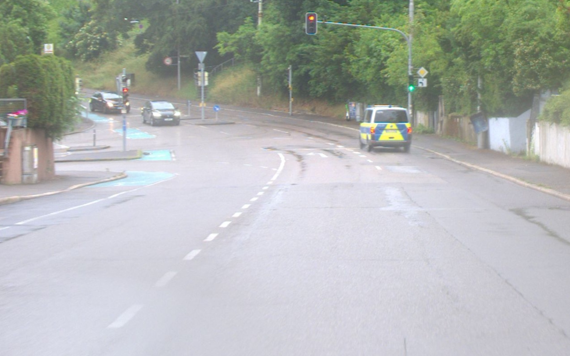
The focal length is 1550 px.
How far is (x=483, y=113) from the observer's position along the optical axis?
7101 centimetres

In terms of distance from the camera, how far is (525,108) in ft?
199

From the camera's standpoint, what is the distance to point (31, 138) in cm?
4396

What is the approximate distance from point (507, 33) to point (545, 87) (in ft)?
16.9

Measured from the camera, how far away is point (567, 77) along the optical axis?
56356mm

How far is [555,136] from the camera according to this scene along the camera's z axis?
52032mm

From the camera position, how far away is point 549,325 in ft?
39.4

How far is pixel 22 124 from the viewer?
4755 centimetres

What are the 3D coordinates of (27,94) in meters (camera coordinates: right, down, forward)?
(-8.04, -2.58, 48.43)

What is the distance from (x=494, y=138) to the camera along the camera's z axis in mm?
66171

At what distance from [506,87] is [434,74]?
14.2 metres

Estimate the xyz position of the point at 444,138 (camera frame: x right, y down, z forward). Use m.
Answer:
(7.77, -1.93, 75.56)

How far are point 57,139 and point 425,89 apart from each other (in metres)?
31.6

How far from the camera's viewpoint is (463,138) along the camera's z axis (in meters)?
75.5

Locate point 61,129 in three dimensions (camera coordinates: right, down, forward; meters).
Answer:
(-7.01, -1.52, 48.76)

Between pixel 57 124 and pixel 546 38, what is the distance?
19.5 metres

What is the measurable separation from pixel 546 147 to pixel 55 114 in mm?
18260
